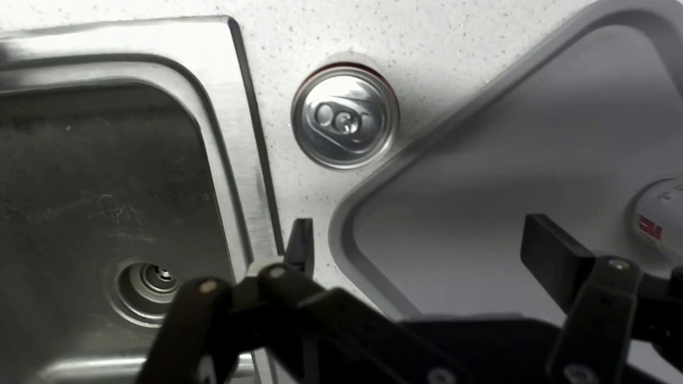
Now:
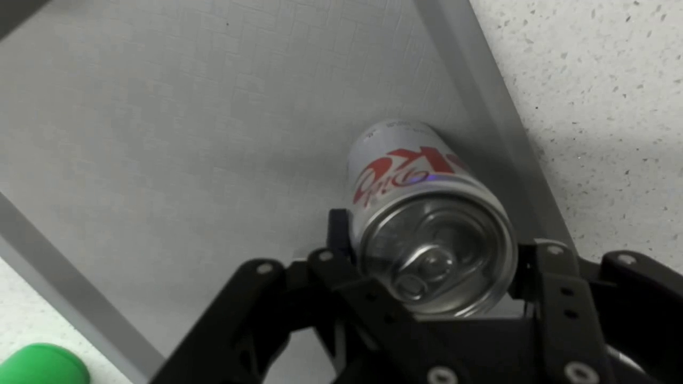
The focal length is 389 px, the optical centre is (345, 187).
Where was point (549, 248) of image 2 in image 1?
on the gripper
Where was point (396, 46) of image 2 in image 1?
[668, 134]
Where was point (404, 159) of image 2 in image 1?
out of view
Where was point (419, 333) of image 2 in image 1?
on the gripper
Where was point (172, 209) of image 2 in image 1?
[497, 263]
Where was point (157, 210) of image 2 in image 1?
[486, 266]
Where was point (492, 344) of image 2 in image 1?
on the gripper
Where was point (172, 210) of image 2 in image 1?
[497, 264]
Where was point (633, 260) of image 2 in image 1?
on the gripper
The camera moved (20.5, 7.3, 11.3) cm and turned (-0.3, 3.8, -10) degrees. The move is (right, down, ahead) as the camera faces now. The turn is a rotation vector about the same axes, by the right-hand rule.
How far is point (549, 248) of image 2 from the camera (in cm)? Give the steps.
Same point in image 1: it moves with the camera, so can't triangulate
Depth ~ 12.3 cm
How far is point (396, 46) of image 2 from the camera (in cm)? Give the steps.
Same point in image 1: (668, 134)
Lens distortion: small
Without the rotation = (668, 134) rotated by (0.3, -3.8, 10) degrees = (631, 187)
Disparity in x = 631 - 396 = 235 px
Pixels from centre = 631 - 345 = 286 px
Depth = (focal length * move right - pixels from centre * move ahead) / disparity = (389 * 20.5 - 286 * 11.3) / 235 = (7974.5 - 3231.8) / 235 = 4742.7 / 235 = 20.2 cm
